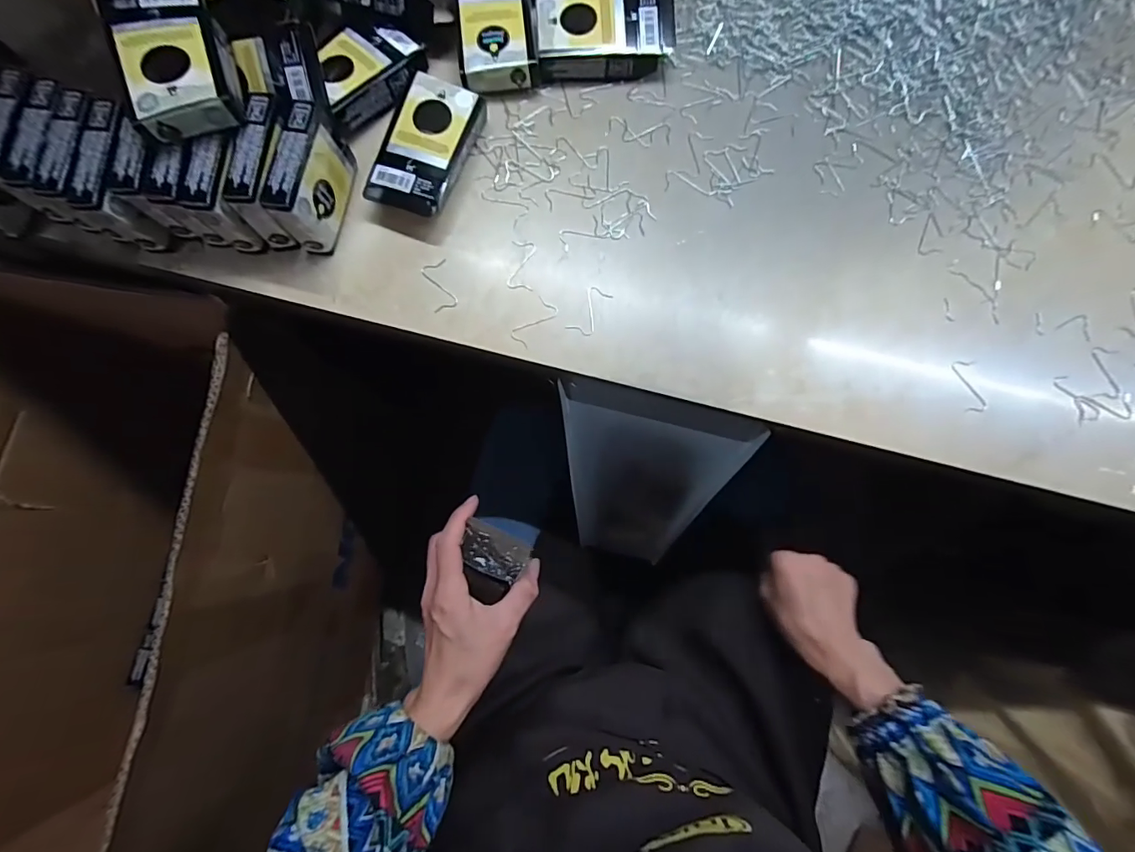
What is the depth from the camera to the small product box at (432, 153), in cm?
34.3
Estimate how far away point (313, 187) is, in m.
0.306
